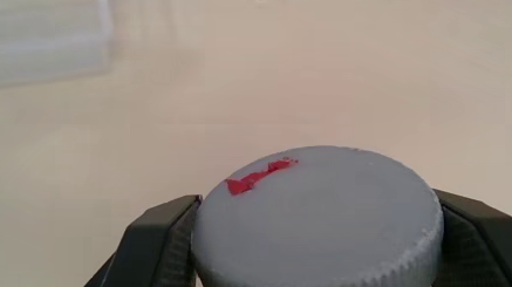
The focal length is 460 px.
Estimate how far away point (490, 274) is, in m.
0.068
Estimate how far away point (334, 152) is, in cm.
10.7
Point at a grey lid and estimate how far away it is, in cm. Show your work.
Pixel: (322, 244)
Endpoints: (192, 240), (441, 240)
Size in pixels = 441 - 192 = 249 px
True size ~ 4.5 cm
Distance from the camera = focal length * true size / size in pixels = 460 * 4.5 / 249 = 8.3 cm
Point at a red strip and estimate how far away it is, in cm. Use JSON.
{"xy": [237, 186], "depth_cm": 10.0}
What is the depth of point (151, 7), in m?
0.281
